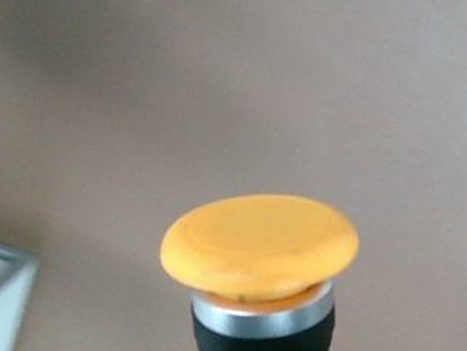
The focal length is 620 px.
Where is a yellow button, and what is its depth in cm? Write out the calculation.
Pixel: (253, 248)
Opposite edges: (160, 255), (358, 240)
Size in pixels = √((358 − 160)² + (255 − 240)²) = 199 px
Actual size ≈ 4.0 cm
Depth = focal length × actual size ÷ size in pixels = 620 × 4.0 ÷ 199 = 12.5 cm
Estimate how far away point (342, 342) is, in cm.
52.4
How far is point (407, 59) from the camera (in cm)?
45.8
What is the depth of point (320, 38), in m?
0.46
